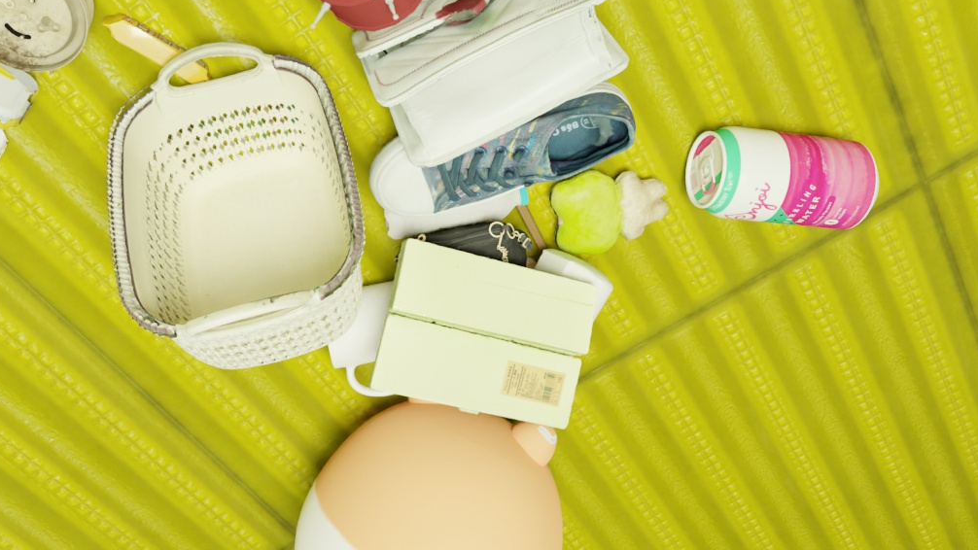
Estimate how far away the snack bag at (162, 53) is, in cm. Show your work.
Edge pixels: (105, 17), (208, 80)
True size ≈ 10.0 cm
Size in the image = sqrt((208 - 105)^2 + (80 - 17)^2) = 121 px
Focal length ≈ 890 px
Distance from the camera = focal length * true size / size in the image = 890 * 10.0 / 121 = 73.6 cm
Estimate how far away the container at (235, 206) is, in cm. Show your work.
Edge pixels: (235, 43), (235, 368)
True size ≈ 25.9 cm
Size in the image = 368 - 43 = 325 px
Distance from the camera = focal length * true size / size in the image = 890 * 25.9 / 325 = 70.9 cm
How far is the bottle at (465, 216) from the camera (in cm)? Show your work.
Edge pixels: (386, 225), (527, 202)
True size ≈ 13.5 cm
Size in the image = sqrt((527 - 386)^2 + (225 - 202)^2) = 143 px
Distance from the camera = focal length * true size / size in the image = 890 * 13.5 / 143 = 84.0 cm
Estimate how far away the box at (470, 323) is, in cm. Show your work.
Edge pixels: (388, 309), (586, 354)
True size ≈ 17.8 cm
Size in the image = sqrt((586 - 388)^2 + (354 - 309)^2) = 203 px
Distance from the camera = focal length * true size / size in the image = 890 * 17.8 / 203 = 78.0 cm
